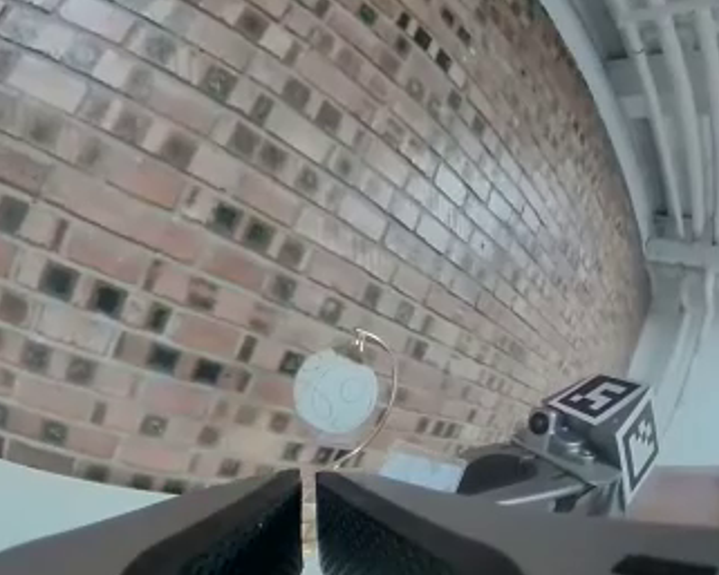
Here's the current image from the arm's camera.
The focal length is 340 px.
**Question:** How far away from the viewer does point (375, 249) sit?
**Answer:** 0.669 m

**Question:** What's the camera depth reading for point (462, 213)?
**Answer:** 0.807 m

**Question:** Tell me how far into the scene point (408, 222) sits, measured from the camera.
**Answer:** 0.710 m

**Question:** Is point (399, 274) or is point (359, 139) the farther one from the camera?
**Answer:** point (399, 274)

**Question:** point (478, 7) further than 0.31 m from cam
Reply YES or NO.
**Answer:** YES

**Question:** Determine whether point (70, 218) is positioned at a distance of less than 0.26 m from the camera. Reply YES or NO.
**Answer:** NO

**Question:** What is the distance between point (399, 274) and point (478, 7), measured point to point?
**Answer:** 0.751 m

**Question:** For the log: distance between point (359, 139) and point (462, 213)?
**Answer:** 0.333 m

